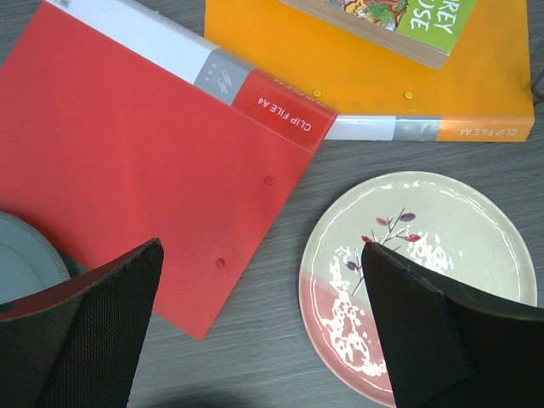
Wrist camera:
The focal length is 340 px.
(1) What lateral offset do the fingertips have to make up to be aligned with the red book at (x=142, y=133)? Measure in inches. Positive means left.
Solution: 4.6
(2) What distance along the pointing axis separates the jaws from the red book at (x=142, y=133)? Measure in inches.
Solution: 6.8
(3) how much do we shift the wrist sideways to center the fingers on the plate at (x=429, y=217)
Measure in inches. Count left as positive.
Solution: -5.9
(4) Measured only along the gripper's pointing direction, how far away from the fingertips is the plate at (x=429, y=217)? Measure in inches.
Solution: 4.1
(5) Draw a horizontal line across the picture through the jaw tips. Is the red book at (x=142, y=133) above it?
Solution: yes
